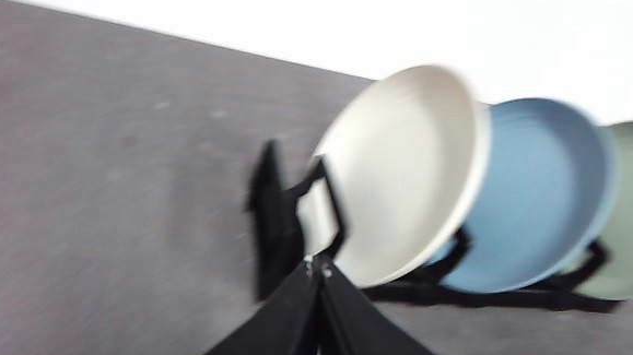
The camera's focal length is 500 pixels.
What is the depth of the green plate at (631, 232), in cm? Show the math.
Real size ~ 19.5 cm
Edge pixels: (617, 123), (617, 298)
Apparent size = 298 - 123 = 175 px
Depth = focal length * real size / apparent size = 500 * 19.5 / 175 = 55.7 cm
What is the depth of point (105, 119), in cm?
52.7
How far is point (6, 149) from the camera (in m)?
0.443
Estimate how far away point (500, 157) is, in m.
0.502
